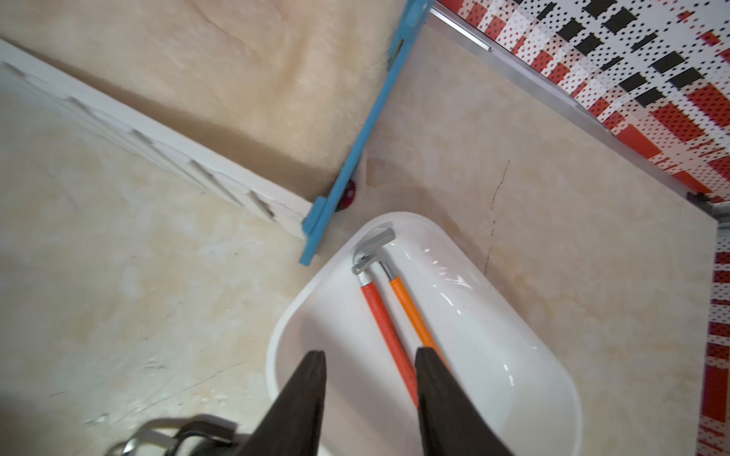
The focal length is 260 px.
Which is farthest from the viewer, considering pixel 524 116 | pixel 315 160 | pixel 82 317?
pixel 524 116

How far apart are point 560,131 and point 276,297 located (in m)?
0.403

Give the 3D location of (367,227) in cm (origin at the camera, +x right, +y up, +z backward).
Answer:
(0.1, -0.2, -19.0)

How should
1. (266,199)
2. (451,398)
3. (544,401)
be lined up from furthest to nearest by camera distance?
(544,401)
(266,199)
(451,398)

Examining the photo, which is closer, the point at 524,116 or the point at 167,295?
the point at 167,295

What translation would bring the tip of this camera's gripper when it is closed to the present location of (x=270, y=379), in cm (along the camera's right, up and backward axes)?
(-6.2, -4.2, -6.7)

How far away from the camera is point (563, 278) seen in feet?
1.014

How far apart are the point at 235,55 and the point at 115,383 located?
0.796 feet

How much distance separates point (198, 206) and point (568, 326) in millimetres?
413

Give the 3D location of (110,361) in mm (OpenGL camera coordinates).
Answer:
(-198, -99, -197)

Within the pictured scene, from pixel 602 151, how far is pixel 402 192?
1.020 feet

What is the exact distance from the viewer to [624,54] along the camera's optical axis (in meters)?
0.322

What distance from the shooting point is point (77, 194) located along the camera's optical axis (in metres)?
0.207

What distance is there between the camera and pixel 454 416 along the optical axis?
0.209 ft

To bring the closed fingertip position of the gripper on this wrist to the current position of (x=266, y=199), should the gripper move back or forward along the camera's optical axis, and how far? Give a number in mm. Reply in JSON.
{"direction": "forward", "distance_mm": 48}

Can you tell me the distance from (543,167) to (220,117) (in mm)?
360

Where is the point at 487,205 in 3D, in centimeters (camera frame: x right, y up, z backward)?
(14.2, 2.1, -29.8)

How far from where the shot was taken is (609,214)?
344 millimetres

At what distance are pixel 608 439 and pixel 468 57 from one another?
453 mm

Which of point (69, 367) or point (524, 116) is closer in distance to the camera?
point (69, 367)

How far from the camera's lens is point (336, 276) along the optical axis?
242 mm

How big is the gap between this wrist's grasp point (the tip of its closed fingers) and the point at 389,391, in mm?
173

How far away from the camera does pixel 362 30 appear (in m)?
0.178

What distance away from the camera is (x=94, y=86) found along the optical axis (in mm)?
137

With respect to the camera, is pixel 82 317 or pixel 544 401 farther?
pixel 544 401

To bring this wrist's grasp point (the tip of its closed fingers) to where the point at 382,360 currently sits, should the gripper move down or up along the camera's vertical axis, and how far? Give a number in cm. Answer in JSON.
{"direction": "down", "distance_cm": 6.9}

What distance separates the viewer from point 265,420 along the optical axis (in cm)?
6.4
